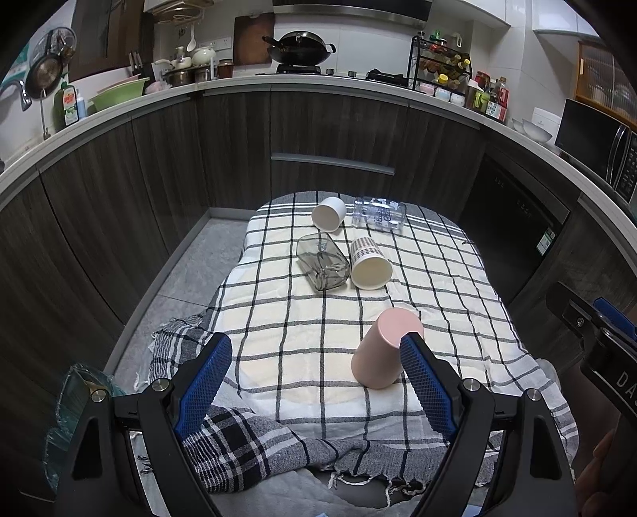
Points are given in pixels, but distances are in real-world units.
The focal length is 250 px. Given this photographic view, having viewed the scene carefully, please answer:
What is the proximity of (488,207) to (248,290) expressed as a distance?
100.7cm

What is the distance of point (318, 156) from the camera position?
1.053m

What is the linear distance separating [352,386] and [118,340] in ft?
2.943

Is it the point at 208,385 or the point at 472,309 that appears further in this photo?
the point at 472,309

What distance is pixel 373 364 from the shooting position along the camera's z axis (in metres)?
0.275

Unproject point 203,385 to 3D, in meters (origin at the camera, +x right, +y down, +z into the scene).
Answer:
(-0.043, 0.044, 0.079)

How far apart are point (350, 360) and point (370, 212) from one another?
347 millimetres

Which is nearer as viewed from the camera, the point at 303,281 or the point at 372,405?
the point at 372,405

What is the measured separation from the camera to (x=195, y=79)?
3.527 feet

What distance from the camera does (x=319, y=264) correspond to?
15.79 inches

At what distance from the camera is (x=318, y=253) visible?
416mm

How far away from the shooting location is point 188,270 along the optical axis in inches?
43.09

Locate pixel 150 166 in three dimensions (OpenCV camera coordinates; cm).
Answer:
(-64.6, -40.4, 73.9)

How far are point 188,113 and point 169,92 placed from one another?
0.689 ft

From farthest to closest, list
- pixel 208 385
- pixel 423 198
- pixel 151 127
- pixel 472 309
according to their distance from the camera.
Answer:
pixel 423 198 > pixel 151 127 > pixel 472 309 > pixel 208 385

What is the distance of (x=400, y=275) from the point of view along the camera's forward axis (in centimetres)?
47.7

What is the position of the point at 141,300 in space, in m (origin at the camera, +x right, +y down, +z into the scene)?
(-0.729, 0.130, 0.830)

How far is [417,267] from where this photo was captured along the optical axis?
0.497 metres

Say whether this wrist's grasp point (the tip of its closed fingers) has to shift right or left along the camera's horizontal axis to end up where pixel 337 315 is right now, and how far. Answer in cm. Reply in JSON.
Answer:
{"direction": "right", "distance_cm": 3.6}

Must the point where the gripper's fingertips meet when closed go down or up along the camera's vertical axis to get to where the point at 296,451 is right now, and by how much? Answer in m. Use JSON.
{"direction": "down", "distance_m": 0.150}

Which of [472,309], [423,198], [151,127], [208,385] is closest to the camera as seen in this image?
[208,385]

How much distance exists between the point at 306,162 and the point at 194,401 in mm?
1154

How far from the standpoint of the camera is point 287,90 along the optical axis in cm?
84.0

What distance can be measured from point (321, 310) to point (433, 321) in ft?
0.666

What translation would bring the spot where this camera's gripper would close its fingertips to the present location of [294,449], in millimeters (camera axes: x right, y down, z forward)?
(-21, 148, 68)

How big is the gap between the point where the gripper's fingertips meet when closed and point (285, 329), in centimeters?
24.8
